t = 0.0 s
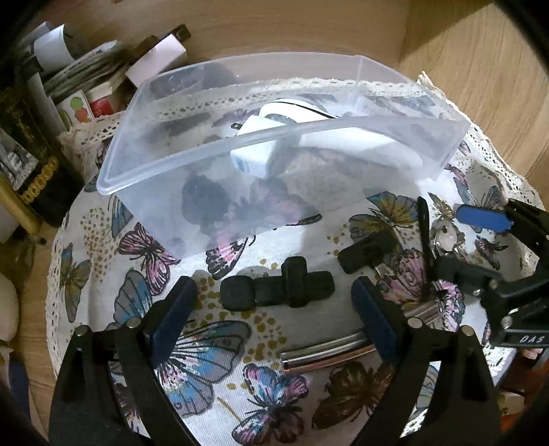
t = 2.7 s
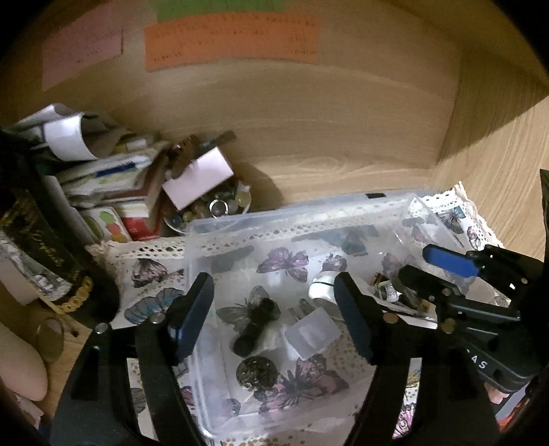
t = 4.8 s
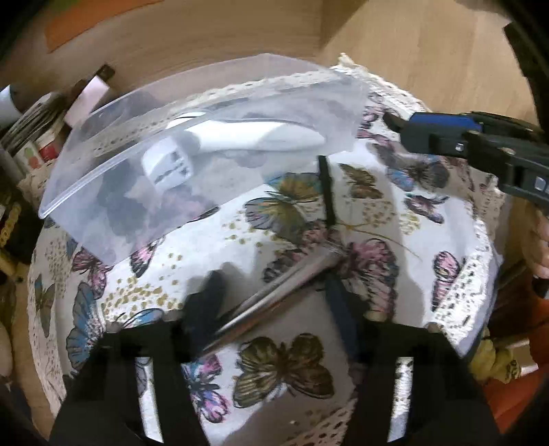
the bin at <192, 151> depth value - 10.7 cm
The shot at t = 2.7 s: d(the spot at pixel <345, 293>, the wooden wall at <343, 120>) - 25.7 cm
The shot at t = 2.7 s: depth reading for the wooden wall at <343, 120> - 26.9 cm
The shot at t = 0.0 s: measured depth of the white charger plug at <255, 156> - 7.8 cm
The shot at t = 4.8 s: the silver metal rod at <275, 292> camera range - 11.0 cm
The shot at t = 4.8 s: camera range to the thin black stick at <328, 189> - 16.7 cm
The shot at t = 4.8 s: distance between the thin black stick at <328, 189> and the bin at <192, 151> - 10.8 cm
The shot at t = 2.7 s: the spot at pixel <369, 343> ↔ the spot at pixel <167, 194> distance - 21.3 cm
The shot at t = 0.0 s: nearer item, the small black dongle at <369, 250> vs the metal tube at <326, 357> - The metal tube
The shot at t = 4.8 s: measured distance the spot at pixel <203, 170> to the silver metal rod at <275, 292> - 8.3 cm
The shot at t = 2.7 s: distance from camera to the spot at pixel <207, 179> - 20.5 cm
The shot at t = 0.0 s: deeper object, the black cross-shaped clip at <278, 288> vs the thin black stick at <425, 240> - The thin black stick
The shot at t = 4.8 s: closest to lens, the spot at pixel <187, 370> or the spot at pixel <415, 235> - The spot at pixel <187, 370>
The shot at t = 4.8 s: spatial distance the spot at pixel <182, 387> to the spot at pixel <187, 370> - 6.0 cm
